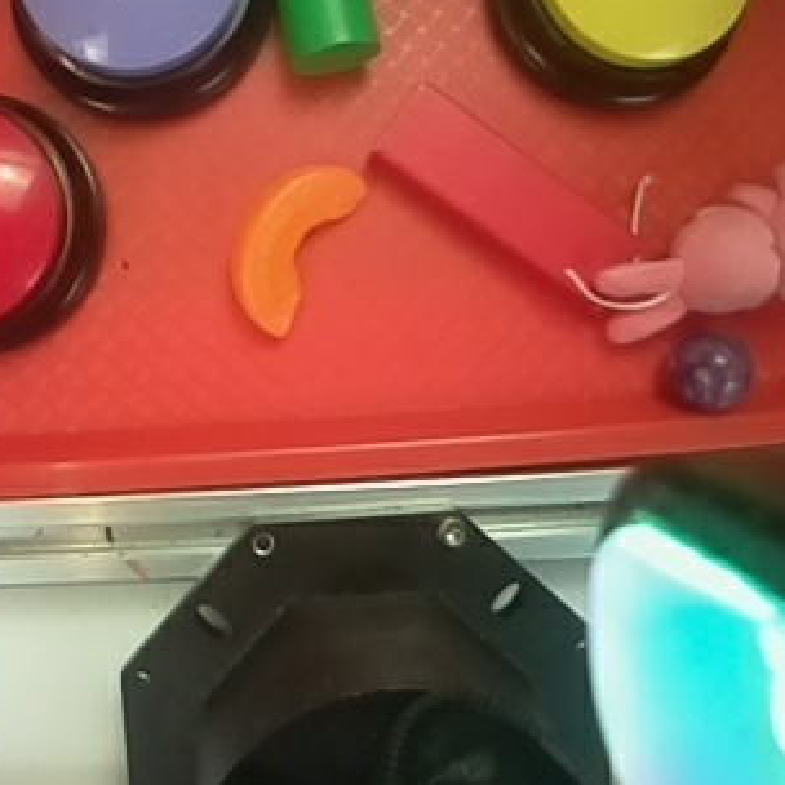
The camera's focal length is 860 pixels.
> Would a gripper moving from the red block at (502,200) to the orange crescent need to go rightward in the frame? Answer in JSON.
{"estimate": "no"}
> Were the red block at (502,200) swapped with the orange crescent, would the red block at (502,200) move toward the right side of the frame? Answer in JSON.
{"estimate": "no"}
